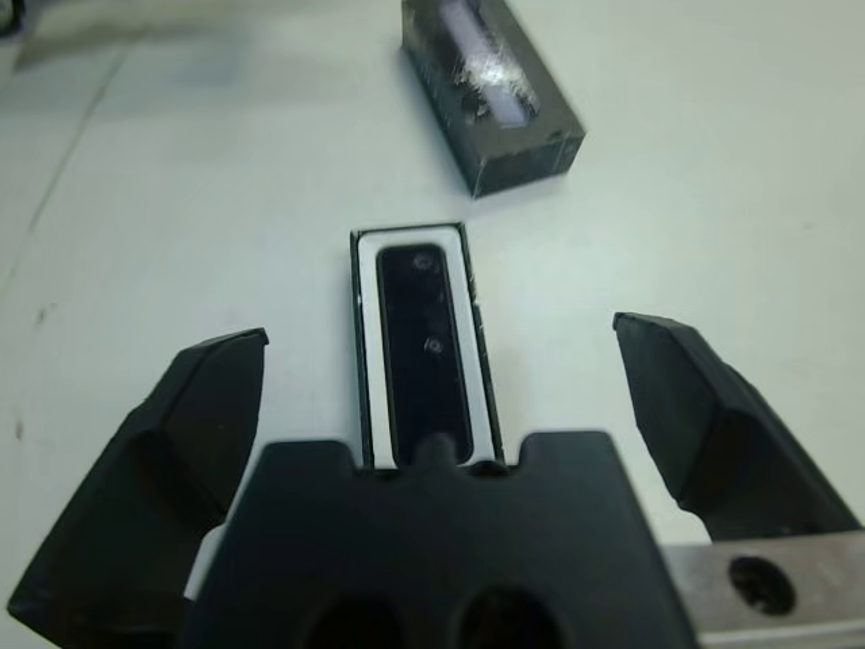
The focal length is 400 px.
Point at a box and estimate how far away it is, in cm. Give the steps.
Pixel: (362, 352)
Edge pixels: (357, 350), (484, 341)
Size in the image = √((484 − 357)² + (350 − 341)²) = 127 px
Physical size ≈ 4.9 cm
Distance from the camera = focal length × physical size / size in the image = 400 × 4.9 / 127 = 15.4 cm
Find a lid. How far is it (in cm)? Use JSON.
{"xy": [493, 92], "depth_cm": 19.2}
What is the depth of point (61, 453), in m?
0.15
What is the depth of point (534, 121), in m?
0.19
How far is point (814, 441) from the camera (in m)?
0.17
